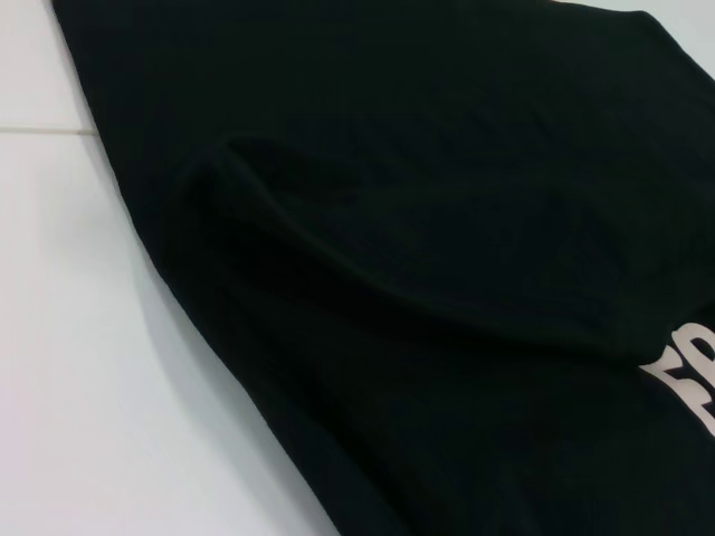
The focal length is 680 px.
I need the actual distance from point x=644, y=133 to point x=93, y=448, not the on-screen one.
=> 15.6 inches
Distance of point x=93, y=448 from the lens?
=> 7.6 inches
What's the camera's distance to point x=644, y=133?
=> 17.8 inches
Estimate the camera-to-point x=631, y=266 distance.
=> 13.3 inches
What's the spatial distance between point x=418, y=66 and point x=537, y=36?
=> 5.5 inches
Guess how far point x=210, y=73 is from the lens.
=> 13.0 inches
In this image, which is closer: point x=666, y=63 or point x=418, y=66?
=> point x=418, y=66
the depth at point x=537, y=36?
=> 19.6 inches
